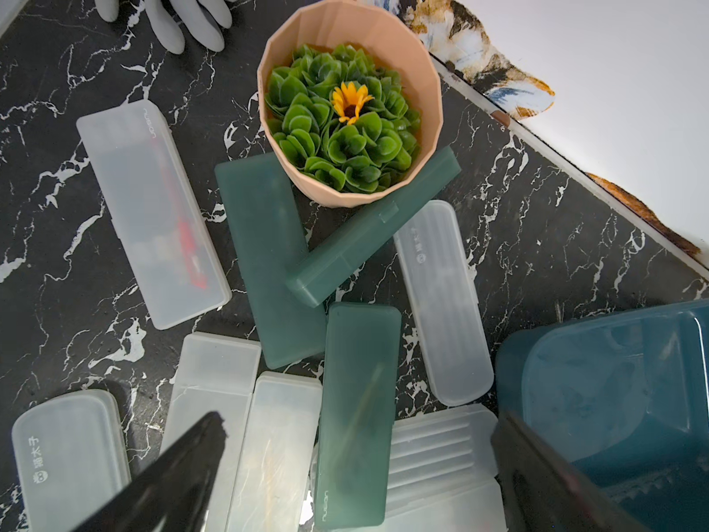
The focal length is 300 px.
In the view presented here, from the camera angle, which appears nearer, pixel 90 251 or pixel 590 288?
pixel 90 251

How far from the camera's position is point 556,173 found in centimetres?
38.1

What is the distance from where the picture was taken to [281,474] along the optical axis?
30.8 cm

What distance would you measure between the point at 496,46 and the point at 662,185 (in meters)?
0.267

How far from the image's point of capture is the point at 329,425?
0.261 metres

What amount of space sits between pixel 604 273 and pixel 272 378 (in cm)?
43.6

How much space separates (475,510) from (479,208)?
12.90 inches

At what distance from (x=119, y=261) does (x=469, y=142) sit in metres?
0.402

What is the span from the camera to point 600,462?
0.378 meters

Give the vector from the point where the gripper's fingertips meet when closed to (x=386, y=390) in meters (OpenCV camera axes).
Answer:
(0.027, 0.058, 0.177)

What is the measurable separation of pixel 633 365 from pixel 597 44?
36.7 centimetres

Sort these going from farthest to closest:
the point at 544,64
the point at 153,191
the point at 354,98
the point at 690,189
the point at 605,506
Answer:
1. the point at 690,189
2. the point at 544,64
3. the point at 153,191
4. the point at 354,98
5. the point at 605,506

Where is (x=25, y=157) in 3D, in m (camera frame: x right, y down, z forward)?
(-0.310, -0.096, 0.285)

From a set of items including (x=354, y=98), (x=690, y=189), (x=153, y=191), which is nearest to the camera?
(x=354, y=98)

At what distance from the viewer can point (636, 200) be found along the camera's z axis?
40.2 centimetres

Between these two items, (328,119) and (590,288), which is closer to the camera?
(328,119)

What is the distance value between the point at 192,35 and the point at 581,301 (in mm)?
544

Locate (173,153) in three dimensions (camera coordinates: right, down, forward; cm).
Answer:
(-17.3, -10.1, 28.7)

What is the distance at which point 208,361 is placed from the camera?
28.7 cm

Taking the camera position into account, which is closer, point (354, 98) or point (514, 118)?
point (354, 98)

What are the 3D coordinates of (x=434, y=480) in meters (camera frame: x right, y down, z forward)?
(0.091, 0.226, 0.338)

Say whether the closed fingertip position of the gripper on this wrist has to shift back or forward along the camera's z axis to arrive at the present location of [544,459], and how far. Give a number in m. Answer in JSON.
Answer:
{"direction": "back", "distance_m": 0.023}

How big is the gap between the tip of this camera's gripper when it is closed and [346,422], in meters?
0.186

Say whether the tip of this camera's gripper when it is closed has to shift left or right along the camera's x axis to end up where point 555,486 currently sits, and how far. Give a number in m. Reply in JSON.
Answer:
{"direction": "right", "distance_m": 0.045}

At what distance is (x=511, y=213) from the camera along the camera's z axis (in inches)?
14.54

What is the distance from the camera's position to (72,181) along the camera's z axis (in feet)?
0.957

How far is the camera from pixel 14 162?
11.17 inches
